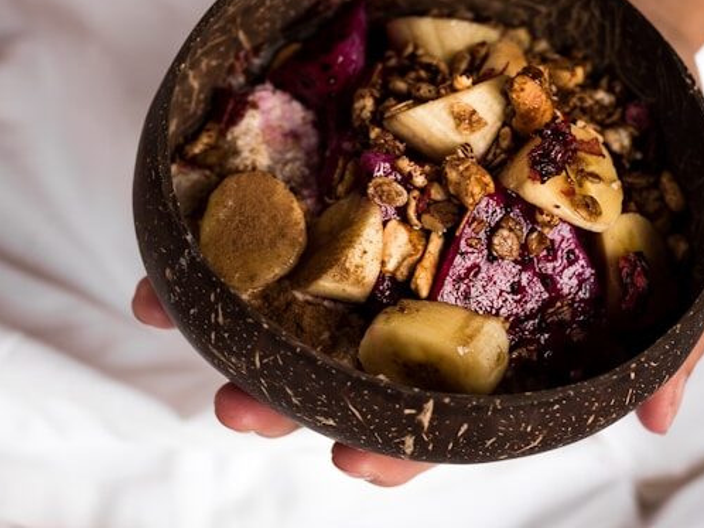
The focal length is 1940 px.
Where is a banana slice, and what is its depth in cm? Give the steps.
Pixel: (436, 347)
Edge pixels: (362, 339), (506, 356)
Size in the image = √((506 − 362)² + (356 − 339)²) = 145 px
Actual size ≈ 3.1 cm
Distance from the camera = focal length × actual size / size in the image = 1940 × 3.1 / 145 = 41.5 cm
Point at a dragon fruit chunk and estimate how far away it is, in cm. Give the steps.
Pixel: (522, 275)
Edge pixels: (458, 228), (591, 326)
Size in the image = √((591 − 458)² + (326 − 228)²) = 165 px
Actual size ≈ 3.7 cm
Distance from the camera = focal length × actual size / size in the image = 1940 × 3.7 / 165 = 43.5 cm
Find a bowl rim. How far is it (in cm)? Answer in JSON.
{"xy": [389, 385], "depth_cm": 39.4}
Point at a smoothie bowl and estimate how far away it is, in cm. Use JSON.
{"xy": [434, 193], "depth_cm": 43.5}
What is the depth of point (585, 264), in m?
0.434
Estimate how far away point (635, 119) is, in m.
0.465
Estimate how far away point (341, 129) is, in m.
0.455
